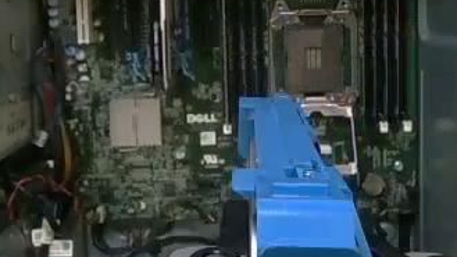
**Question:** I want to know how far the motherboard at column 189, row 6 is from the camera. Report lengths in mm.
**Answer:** 482 millimeters

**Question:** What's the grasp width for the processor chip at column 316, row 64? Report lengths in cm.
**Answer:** 4.9 centimeters

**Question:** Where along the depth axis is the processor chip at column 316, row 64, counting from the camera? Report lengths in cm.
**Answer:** 48.7 centimeters

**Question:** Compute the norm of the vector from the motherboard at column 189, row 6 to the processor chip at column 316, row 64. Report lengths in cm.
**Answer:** 12.2 centimeters

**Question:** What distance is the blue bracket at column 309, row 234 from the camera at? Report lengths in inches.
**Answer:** 4.4 inches

